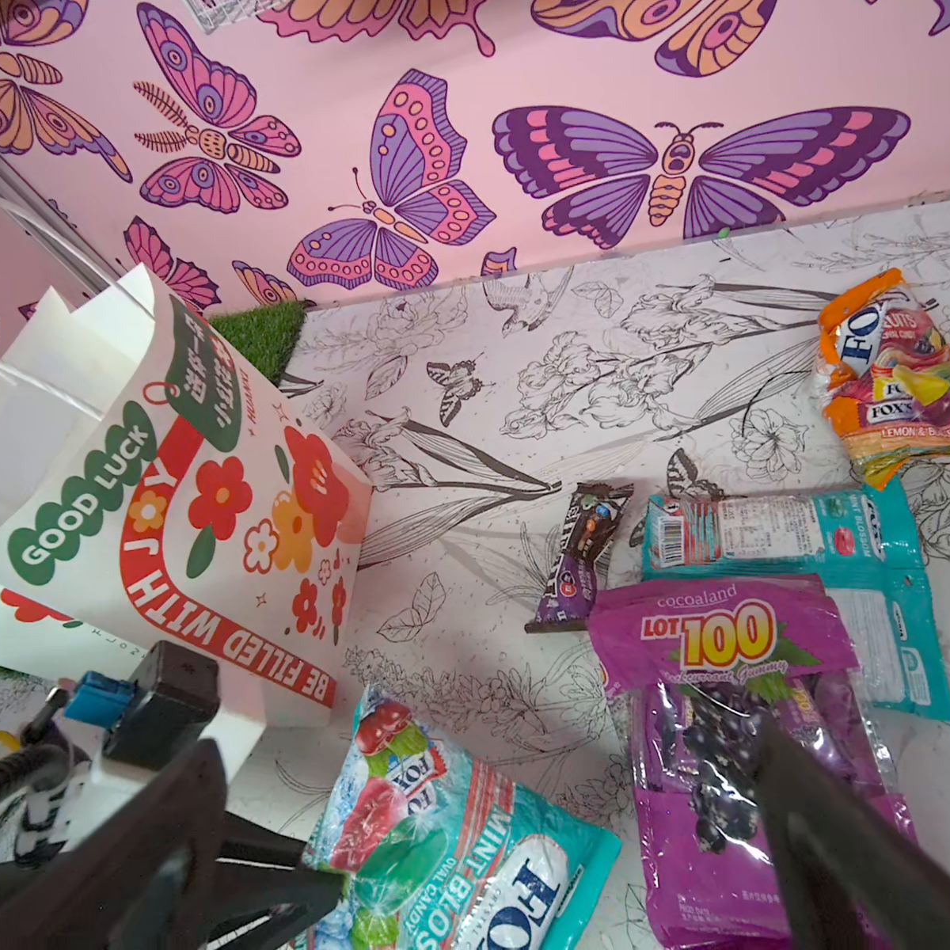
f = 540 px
To slide the brown bar near [590, 558] away from the orange packet near [909, 385], which way do I push it, left or right, from the camera's view? -> Left
Suppose the camera were aimed squarely at the orange packet near [909, 385]. Which way, right or left, should it pan to center the brown bar near [590, 558]? -> Left
If this photo were cut into a left photo and a right photo, which one, left or right, would the purple grape bag near [706, 753] mostly be missing from? -> Left
